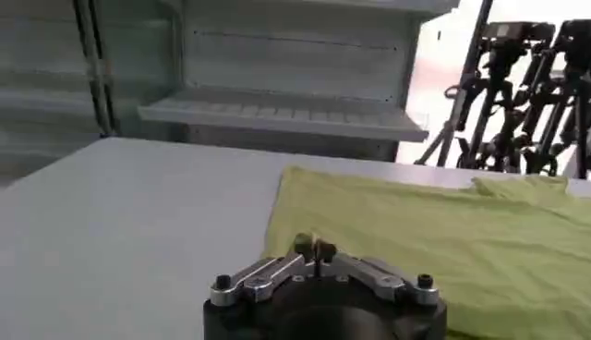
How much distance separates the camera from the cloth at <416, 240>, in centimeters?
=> 31.9 centimeters
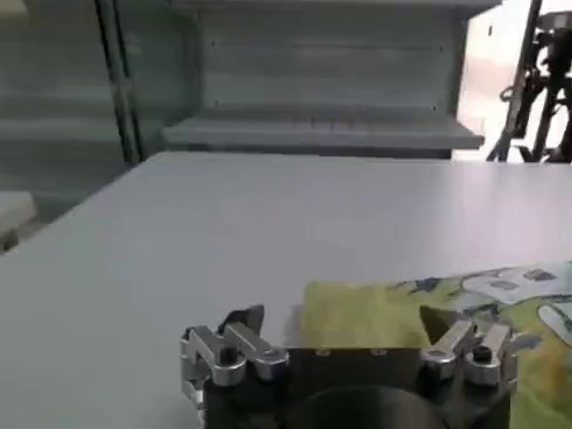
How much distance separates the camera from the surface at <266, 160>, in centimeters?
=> 62.9 centimeters
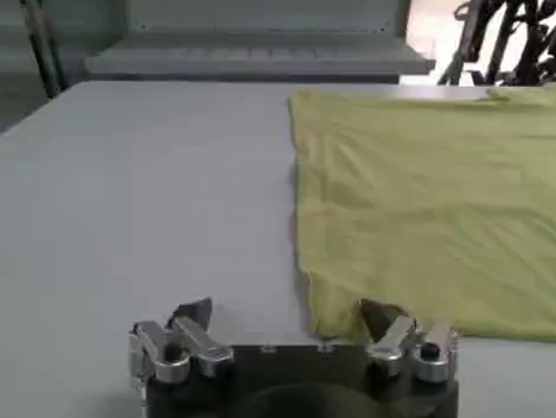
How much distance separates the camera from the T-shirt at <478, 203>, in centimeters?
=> 32.3 centimeters
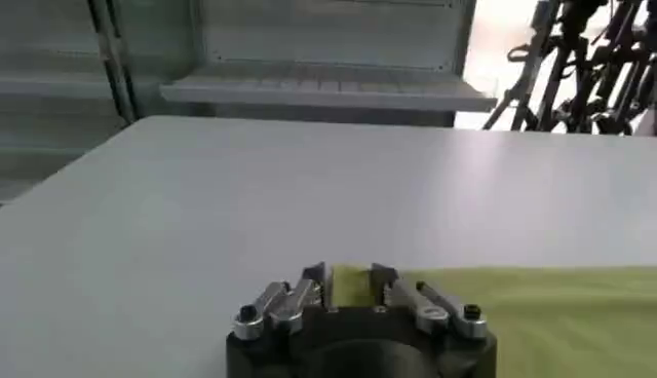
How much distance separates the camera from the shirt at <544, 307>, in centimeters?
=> 20.9 centimeters
